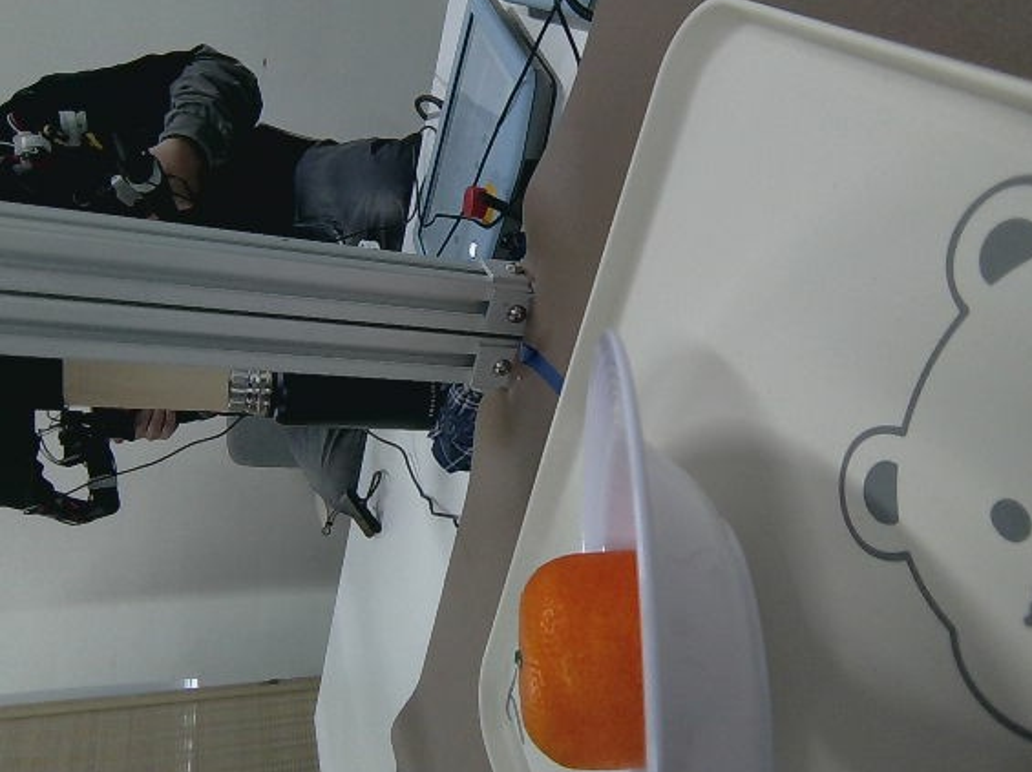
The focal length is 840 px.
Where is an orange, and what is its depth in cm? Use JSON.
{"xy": [585, 663], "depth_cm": 21.5}
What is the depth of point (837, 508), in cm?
24.2
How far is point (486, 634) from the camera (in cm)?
49.2
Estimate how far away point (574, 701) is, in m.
0.215
